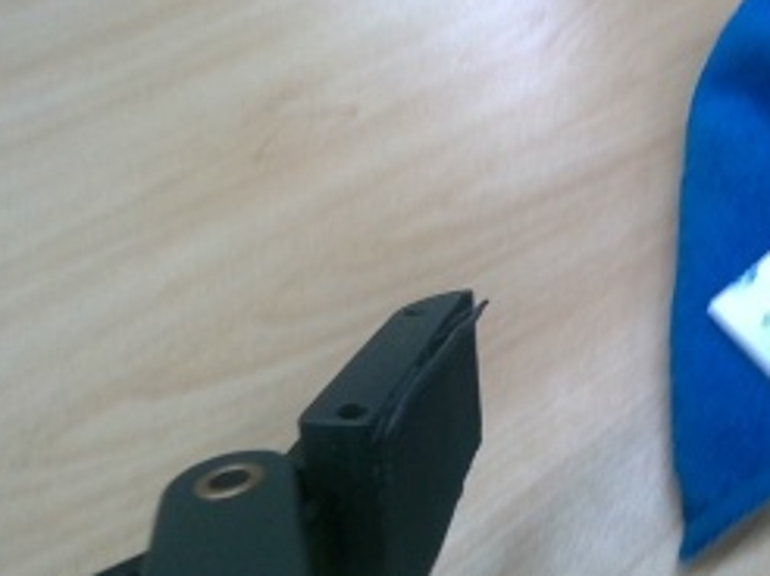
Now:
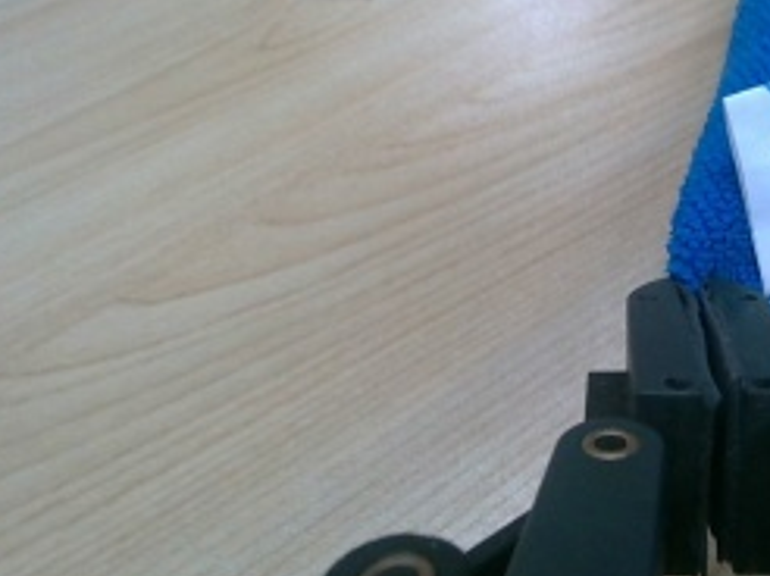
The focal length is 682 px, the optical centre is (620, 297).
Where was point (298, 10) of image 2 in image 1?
[291, 123]
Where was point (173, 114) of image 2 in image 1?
[178, 220]
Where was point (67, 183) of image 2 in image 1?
[83, 285]
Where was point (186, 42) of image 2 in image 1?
[189, 153]
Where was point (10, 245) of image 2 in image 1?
[32, 344]
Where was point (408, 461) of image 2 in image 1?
hidden
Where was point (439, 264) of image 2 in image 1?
hidden
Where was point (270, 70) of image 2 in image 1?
[266, 178]
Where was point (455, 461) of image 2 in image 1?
hidden
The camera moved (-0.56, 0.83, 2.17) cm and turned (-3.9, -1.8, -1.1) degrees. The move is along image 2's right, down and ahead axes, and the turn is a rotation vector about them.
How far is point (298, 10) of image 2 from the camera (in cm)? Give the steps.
In image 1: (291, 123)
Lens distortion: small
With the camera's turn undone = (291, 123) rotated by (3.9, 1.8, 1.1) degrees = (315, 69)
Parallax in y = 69 - 10 = 59 px
Pixels from centre = 69 - 297 = -228 px
Depth = (focal length * move down - pixels from centre * move ahead) / parallax = (682 * 0.83 - (-228) * 2.17) / 59 = (566.06 - (-494.76)) / 59 = 1060.82 / 59 = 18.0 cm
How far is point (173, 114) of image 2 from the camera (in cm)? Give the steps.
In image 1: (178, 220)
Lens distortion: small
With the camera's turn undone = (178, 220) rotated by (3.9, 1.8, 1.1) degrees = (205, 166)
Parallax in y = 166 - 114 = 52 px
Pixels from centre = 166 - 297 = -131 px
Depth = (focal length * move down - pixels from centre * move ahead) / parallax = (682 * 0.83 - (-131) * 2.17) / 52 = (566.06 - (-284.27)) / 52 = 850.33 / 52 = 16.4 cm
